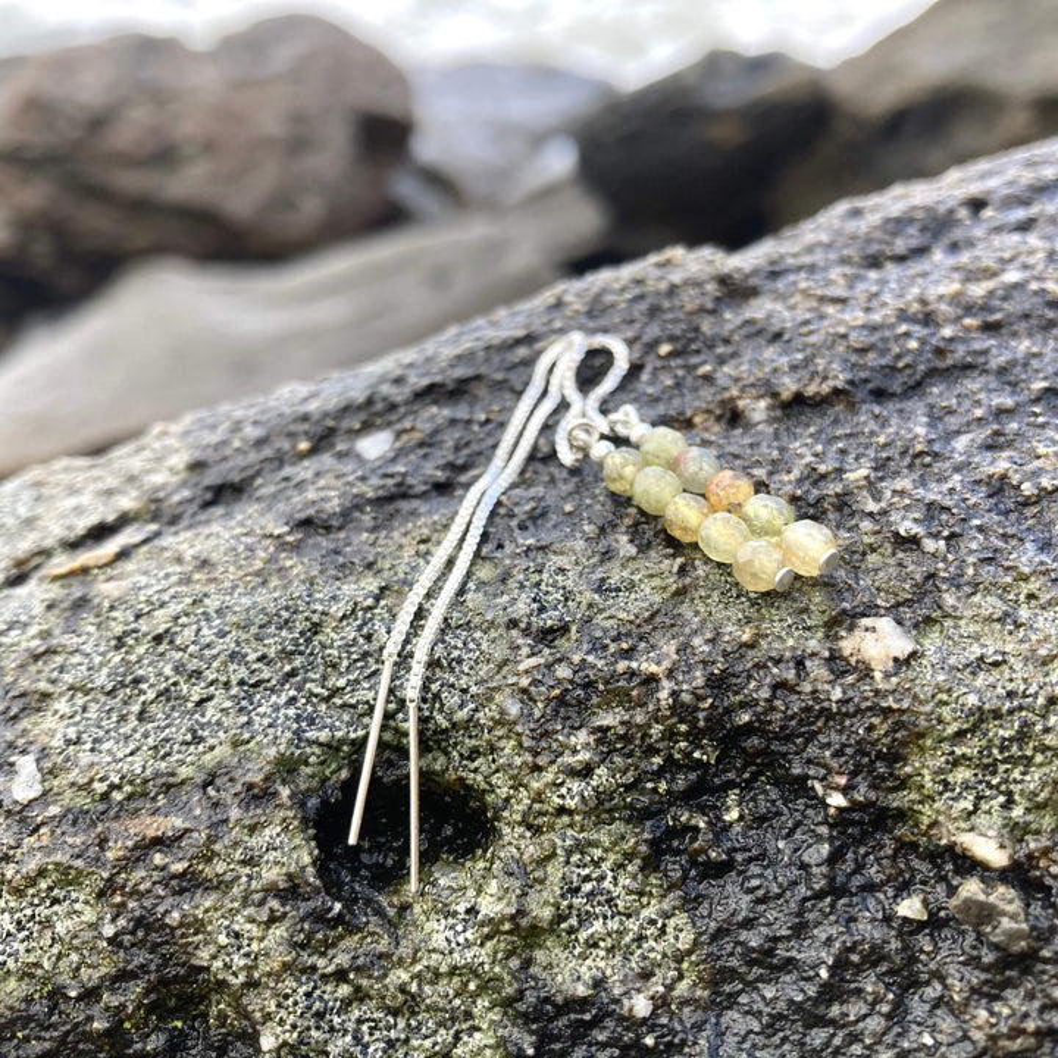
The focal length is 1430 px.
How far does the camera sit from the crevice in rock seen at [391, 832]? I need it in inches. It's 4.6 inches away.
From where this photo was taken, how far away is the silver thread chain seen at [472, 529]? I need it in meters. Roughly 0.127 meters from the viewpoint.
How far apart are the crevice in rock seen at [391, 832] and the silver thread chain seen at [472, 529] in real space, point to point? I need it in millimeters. About 28 millimeters apart.
